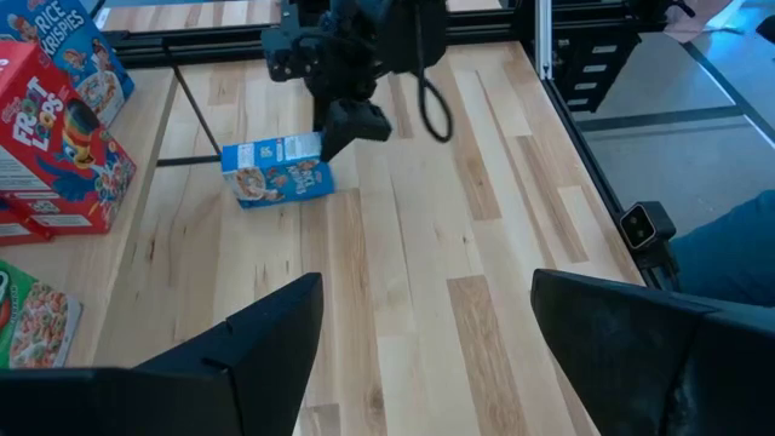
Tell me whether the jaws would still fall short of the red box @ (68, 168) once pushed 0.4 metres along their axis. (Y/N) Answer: N.
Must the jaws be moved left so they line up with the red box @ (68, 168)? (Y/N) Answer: Y.
